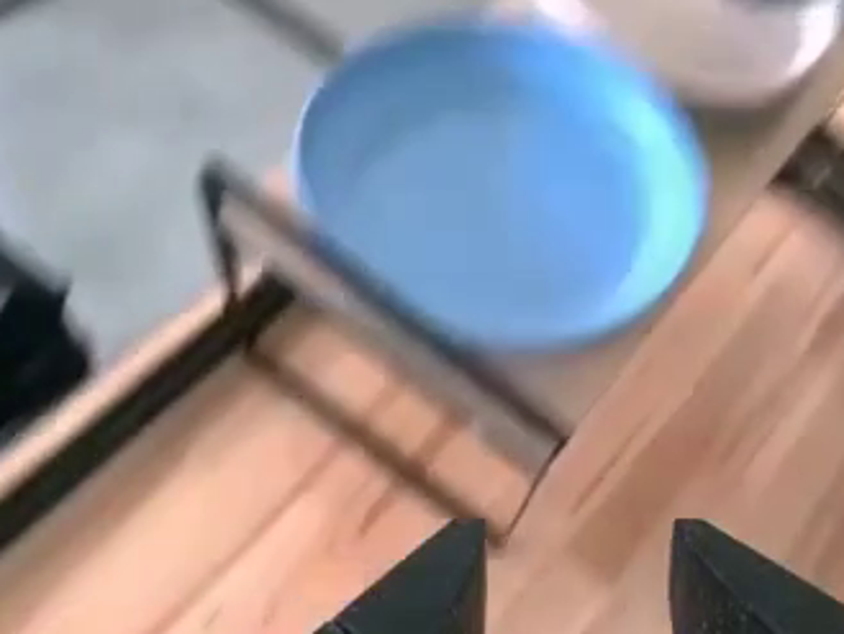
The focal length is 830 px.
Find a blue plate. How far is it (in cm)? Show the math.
Location: (498, 162)
Edge pixels: (359, 52), (655, 299)
Apparent size = sqrt((655 - 359)^2 + (299 - 52)^2) = 386 px
Physical size: about 18.9 cm
Depth = focal length * physical size / apparent size = 830 * 18.9 / 386 = 40.6 cm
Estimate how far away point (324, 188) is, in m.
0.38
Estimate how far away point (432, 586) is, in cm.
8.2
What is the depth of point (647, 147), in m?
0.44
